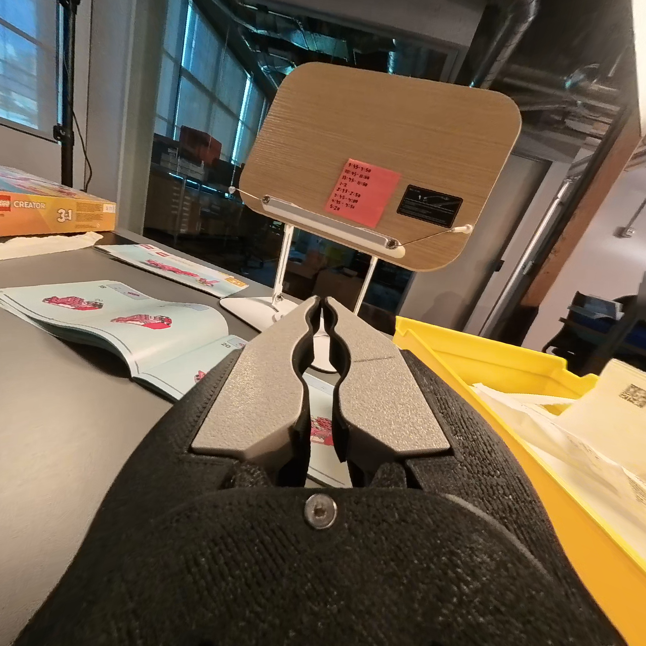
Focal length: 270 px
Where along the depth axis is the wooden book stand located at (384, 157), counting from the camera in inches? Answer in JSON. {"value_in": 14.2}
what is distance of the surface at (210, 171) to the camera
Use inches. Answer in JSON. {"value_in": 151.5}
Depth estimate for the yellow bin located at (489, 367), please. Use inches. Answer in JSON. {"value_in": 11.8}
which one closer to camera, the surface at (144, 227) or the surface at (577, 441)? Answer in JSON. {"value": "surface at (577, 441)"}
